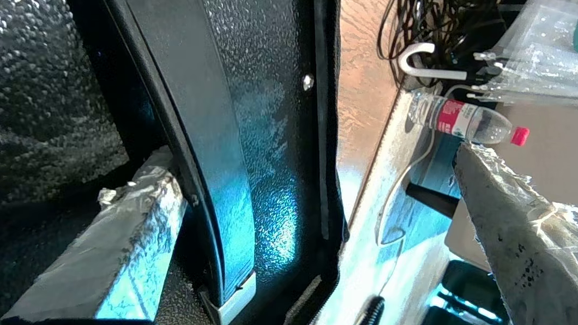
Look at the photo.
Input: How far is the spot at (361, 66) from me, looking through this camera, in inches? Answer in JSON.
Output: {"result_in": 16.2}
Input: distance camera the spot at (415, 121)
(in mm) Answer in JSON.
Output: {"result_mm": 592}
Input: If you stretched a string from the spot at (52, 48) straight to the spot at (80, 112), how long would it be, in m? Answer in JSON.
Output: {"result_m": 0.034}
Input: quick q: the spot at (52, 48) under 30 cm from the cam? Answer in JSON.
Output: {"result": true}
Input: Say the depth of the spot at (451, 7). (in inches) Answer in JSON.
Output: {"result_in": 20.4}
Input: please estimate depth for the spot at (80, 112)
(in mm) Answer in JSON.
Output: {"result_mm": 187}
